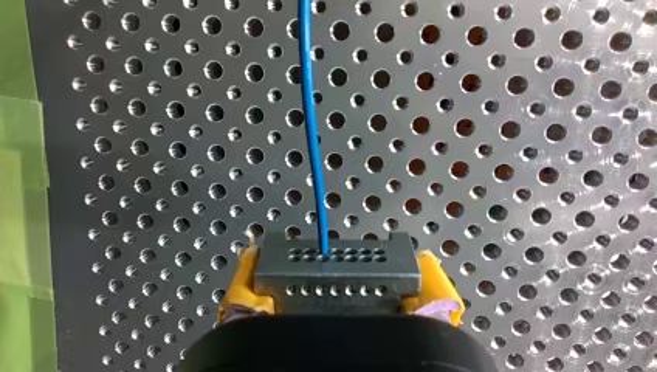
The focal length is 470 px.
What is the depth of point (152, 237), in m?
0.253
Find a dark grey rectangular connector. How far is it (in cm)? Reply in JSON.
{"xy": [357, 281], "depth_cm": 11.2}
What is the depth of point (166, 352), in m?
0.273
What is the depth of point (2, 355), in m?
0.289
